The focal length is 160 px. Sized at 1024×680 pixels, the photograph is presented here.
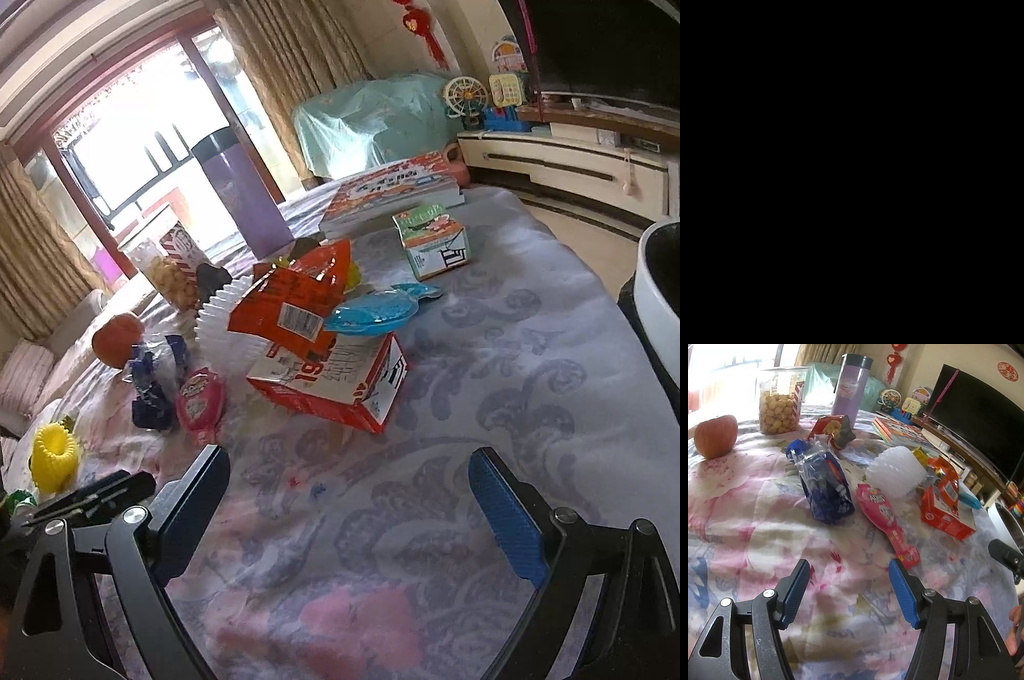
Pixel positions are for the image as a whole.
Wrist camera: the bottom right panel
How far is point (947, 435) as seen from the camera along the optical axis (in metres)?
1.15

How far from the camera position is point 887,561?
0.503 feet

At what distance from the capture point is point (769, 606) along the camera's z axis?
2.36 inches

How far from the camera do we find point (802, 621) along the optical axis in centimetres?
9.8

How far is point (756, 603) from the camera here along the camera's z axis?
0.06 metres

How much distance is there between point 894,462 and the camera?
192 mm

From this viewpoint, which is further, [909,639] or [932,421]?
[932,421]

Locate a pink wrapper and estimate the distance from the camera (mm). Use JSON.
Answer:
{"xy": [884, 517], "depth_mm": 166}

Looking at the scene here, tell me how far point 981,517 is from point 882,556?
0.856 ft

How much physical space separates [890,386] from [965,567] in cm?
190.5

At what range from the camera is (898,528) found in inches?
6.83

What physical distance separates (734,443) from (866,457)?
24.7 cm

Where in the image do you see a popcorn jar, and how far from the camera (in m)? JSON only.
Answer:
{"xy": [781, 401], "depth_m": 0.236}

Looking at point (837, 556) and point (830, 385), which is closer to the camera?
point (837, 556)

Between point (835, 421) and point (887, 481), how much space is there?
13.3 cm

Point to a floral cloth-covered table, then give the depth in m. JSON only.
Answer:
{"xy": [743, 525], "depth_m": 0.134}

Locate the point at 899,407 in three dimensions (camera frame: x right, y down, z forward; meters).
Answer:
(0.477, -1.138, 1.435)

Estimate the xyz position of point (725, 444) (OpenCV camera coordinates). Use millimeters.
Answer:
(-219, -121, 188)

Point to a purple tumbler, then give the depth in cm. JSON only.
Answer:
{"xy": [851, 388], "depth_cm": 26.9}

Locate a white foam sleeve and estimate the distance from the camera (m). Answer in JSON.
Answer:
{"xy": [894, 472], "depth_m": 0.193}

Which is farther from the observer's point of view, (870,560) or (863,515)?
(863,515)

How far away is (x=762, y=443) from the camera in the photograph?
245mm

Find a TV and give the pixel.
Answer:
(984, 421)
